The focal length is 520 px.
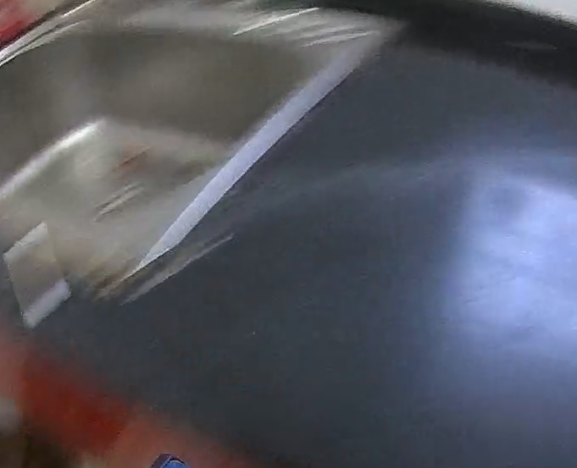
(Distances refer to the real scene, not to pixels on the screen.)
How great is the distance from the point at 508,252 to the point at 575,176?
10.9cm

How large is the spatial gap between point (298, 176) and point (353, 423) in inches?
6.99

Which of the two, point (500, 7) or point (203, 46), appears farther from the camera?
point (203, 46)

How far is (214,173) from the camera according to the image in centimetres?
33.8

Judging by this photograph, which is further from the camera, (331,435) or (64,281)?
(64,281)

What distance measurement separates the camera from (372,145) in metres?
0.365

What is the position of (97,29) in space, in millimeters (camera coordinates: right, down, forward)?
(-265, -278, 633)

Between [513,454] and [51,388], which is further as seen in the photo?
[51,388]

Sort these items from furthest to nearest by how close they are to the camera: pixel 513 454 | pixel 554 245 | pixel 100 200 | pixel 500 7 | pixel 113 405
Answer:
pixel 100 200 > pixel 500 7 > pixel 554 245 > pixel 113 405 > pixel 513 454

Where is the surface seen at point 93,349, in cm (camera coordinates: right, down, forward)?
(-10.3, 5.6, 25.4)

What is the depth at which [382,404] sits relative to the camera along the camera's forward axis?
0.719 ft

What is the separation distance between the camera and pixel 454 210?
310mm

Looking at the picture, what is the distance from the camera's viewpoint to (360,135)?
0.375 metres

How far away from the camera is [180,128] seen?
67.3 cm

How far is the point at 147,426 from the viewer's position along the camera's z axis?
0.754 ft

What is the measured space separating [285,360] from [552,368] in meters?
0.130

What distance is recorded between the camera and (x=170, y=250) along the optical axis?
0.959ft

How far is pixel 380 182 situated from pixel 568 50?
0.337m

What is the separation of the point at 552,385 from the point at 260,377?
0.139 m

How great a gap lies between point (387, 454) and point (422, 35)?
0.458m

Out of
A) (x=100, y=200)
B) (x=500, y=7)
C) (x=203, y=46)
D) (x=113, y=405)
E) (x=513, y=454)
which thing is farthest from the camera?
(x=100, y=200)

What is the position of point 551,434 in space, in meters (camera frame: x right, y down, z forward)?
(0.116, 0.089, 0.198)

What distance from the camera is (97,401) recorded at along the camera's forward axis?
0.241 metres
